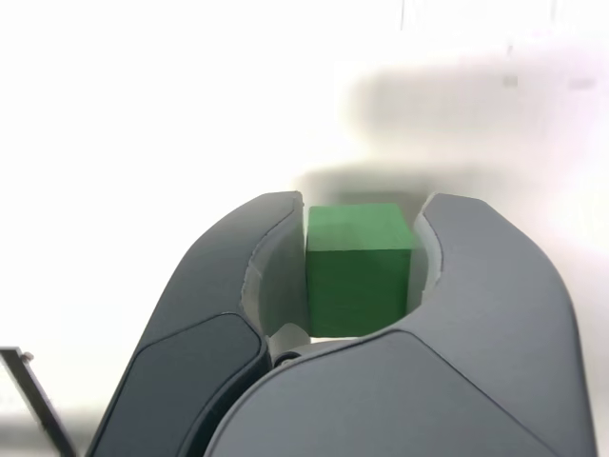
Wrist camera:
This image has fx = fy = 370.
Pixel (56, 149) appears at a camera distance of 0.209 m.
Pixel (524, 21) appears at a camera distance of 0.159 m.
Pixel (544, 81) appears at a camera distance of 0.168 m.
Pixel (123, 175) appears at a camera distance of 0.212 m.
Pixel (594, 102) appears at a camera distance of 0.169 m.
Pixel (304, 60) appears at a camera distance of 0.176 m.
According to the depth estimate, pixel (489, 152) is 0.184 m from the camera.
